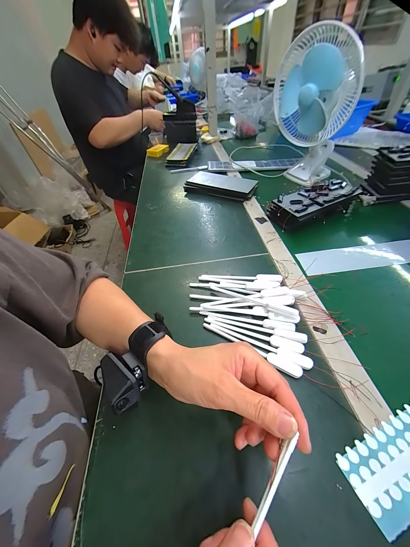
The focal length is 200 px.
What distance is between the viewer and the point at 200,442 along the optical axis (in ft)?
0.765

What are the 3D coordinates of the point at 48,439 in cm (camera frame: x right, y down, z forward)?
(-14.3, 15.2, 18.7)

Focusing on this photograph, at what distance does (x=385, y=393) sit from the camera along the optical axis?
0.248 m

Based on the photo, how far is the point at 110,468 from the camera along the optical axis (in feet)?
0.708

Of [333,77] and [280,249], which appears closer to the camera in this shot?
[280,249]

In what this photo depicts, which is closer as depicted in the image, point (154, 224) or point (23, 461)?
point (23, 461)

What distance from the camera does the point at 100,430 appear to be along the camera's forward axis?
9.43 inches

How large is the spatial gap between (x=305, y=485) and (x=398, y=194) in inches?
24.93

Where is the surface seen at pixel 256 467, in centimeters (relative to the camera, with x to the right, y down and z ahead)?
(5.3, 20.2, 21.3)

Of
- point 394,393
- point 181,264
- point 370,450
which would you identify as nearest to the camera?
point 370,450

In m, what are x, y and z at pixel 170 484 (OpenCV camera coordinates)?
(-0.035, 0.213, 0.207)

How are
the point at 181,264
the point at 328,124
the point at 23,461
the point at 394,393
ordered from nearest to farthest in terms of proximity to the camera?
the point at 23,461 < the point at 394,393 < the point at 181,264 < the point at 328,124

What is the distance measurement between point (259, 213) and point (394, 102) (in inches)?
45.41

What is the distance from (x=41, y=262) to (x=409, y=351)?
49.0 centimetres

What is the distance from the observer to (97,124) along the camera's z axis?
0.913 metres

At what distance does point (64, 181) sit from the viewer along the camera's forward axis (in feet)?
5.882

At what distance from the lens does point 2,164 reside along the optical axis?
1.476 metres

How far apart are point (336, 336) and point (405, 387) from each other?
8.8 cm

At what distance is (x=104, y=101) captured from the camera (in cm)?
96.3

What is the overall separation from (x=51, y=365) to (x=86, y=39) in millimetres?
1335

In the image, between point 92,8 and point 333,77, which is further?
point 92,8

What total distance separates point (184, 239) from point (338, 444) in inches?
16.27

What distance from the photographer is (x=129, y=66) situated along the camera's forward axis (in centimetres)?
135.2
